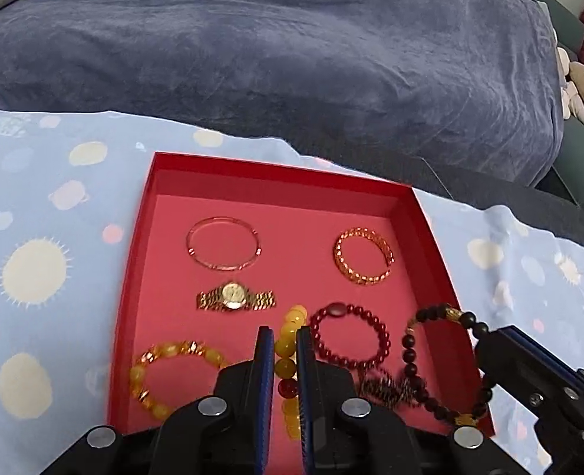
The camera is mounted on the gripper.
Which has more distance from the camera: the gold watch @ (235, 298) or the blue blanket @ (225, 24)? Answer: blue blanket
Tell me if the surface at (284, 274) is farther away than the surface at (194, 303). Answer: yes
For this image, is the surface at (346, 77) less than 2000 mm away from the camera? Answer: yes
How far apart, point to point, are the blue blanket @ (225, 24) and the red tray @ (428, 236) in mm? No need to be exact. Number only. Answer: 706
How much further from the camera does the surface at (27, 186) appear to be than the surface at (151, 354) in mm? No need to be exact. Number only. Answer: 60
